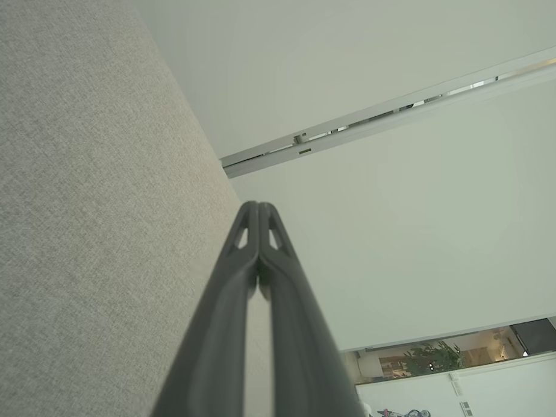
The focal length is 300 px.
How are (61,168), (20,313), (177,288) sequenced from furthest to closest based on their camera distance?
(177,288) > (61,168) > (20,313)

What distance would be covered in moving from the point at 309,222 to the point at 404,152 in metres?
0.348

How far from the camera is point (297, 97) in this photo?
0.756 meters

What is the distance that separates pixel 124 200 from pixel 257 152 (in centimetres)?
63.9

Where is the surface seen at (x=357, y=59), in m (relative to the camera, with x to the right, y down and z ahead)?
(0.191, -0.359, 0.706)

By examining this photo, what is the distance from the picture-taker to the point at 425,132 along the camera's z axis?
0.813 metres

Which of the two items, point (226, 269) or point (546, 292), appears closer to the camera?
point (226, 269)

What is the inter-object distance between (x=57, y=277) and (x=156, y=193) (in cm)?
12.4

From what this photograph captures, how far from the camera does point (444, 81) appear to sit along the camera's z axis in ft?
2.416

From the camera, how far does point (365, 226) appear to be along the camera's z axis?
0.986 meters

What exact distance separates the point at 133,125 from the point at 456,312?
1.346 m

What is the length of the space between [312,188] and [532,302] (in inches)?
38.75

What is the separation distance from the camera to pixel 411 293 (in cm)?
115.6

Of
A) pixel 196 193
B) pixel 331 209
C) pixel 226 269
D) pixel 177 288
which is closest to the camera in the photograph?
pixel 226 269

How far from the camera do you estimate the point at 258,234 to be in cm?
8.7

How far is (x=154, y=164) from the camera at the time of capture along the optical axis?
0.279 m

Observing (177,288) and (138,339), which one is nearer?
(138,339)

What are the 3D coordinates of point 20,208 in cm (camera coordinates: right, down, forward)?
(-14.5, 0.1, 14.9)

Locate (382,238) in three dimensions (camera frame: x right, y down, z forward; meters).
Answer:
(0.344, 0.099, 1.016)

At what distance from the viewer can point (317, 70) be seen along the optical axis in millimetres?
719

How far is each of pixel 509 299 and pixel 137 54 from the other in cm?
142.9

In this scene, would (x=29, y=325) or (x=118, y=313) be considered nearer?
(x=29, y=325)

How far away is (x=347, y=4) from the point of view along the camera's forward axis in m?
0.640
